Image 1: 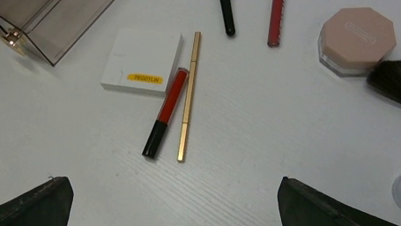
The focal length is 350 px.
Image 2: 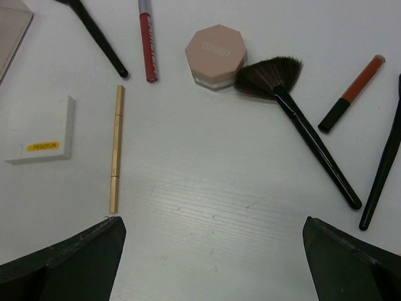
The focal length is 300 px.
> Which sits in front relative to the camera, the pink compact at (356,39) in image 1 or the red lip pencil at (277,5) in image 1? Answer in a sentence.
The nearer to the camera, of the pink compact at (356,39) in image 1 and the red lip pencil at (277,5) in image 1, is the pink compact.
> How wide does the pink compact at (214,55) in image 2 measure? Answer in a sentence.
The pink compact at (214,55) in image 2 is approximately 63 millimeters in width.
